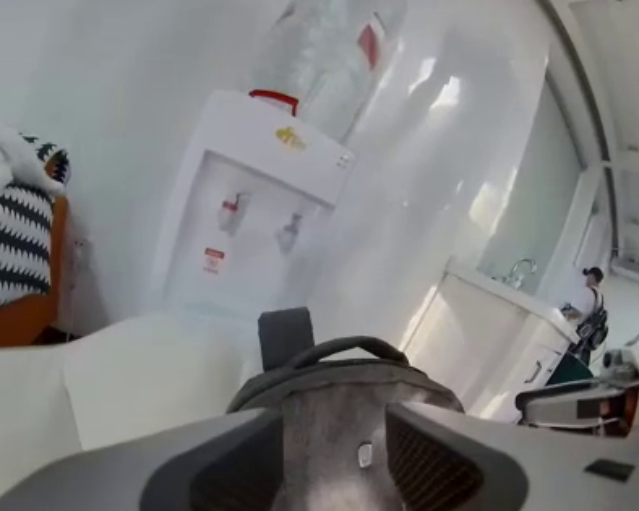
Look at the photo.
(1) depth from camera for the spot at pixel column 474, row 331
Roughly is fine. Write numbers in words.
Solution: thirty-two inches
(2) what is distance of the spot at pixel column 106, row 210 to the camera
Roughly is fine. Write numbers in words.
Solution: twenty inches
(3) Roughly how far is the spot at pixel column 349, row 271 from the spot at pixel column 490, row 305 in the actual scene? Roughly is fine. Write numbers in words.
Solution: twenty-two inches
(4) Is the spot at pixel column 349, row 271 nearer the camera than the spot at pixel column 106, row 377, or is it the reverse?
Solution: the spot at pixel column 106, row 377
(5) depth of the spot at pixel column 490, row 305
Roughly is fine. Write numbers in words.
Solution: thirty-one inches
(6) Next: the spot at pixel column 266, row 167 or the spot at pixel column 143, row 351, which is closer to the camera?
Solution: the spot at pixel column 143, row 351
